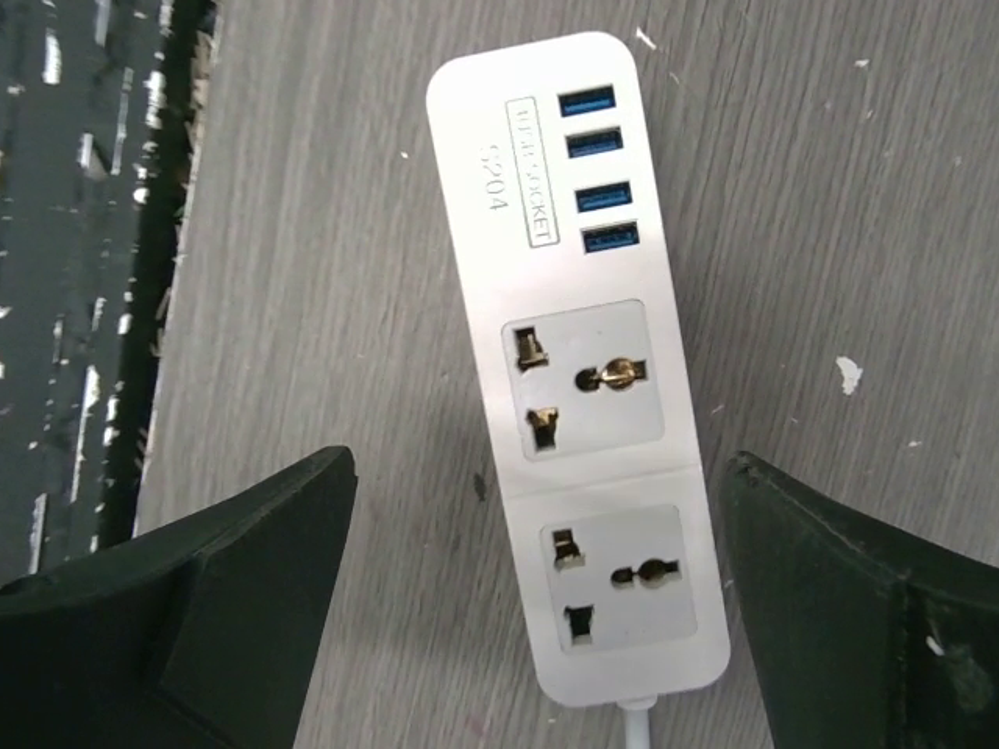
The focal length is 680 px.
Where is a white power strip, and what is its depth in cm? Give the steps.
Position in the image: (536, 110)
Endpoints: (524, 45), (639, 705)
Size in pixels = √((639 − 524)² + (705 − 45)²) = 670 px
Actual size ≈ 15.8 cm
Distance from the camera = focal length × actual size / size in pixels = 680 × 15.8 / 670 = 16.0 cm
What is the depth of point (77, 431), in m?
0.195
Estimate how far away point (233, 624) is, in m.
0.095
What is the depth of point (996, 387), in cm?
18.5
